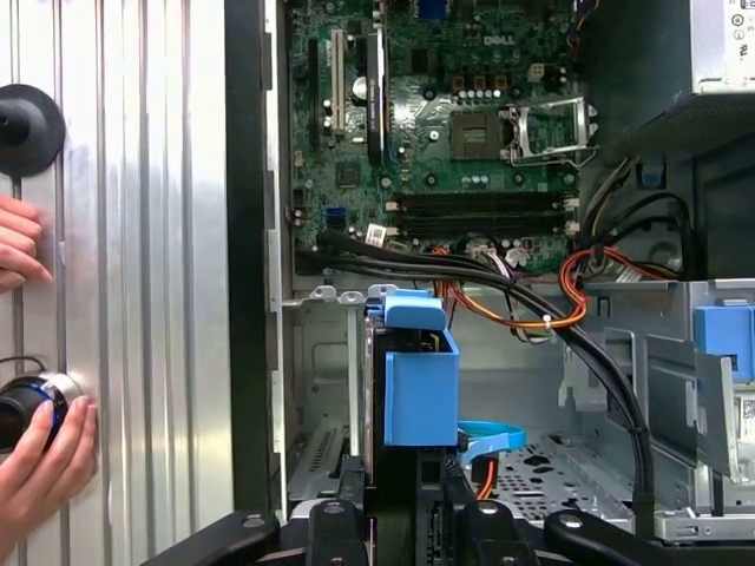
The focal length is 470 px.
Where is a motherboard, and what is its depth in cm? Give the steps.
Location: (441, 130)
Edge pixels: (291, 135), (590, 135)
Apparent size = 590 − 291 = 299 px
Physical size ≈ 24.8 cm
Depth = focal length × physical size ÷ apparent size = 470 × 24.8 ÷ 299 = 39.0 cm
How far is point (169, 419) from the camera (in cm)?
41.9
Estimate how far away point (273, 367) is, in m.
0.249
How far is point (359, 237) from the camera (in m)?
0.392
